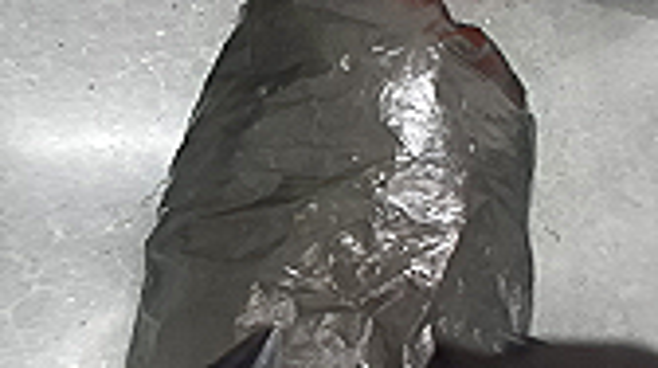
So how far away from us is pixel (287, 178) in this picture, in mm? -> Approximately 184 millimetres.
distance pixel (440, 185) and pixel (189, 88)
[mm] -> Approximately 297 millimetres.
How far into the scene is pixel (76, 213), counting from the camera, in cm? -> Approximately 31.3 centimetres.
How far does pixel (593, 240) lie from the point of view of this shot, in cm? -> Approximately 60.8 centimetres.
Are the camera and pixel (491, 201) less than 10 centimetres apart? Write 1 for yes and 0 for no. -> 0
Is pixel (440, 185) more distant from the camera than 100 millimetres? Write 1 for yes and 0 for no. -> 1
